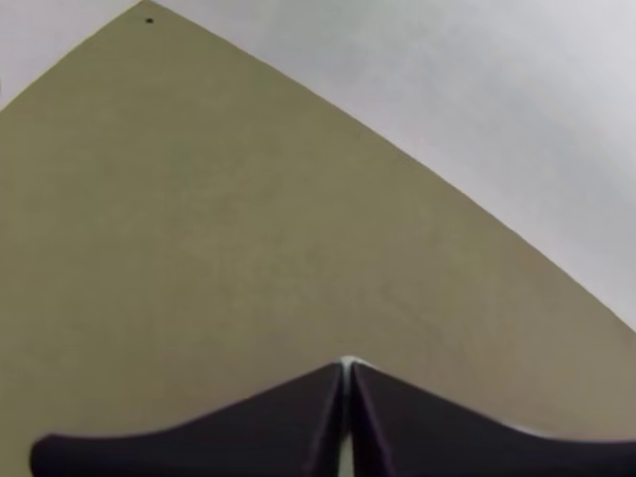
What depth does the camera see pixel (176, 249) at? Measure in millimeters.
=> 247 millimeters
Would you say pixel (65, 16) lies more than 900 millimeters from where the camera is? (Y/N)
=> N
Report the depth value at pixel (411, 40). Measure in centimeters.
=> 33.8 centimeters
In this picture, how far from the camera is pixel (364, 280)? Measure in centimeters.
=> 29.4 centimeters
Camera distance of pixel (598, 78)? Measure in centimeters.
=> 30.3 centimeters
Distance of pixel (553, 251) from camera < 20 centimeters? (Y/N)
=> N
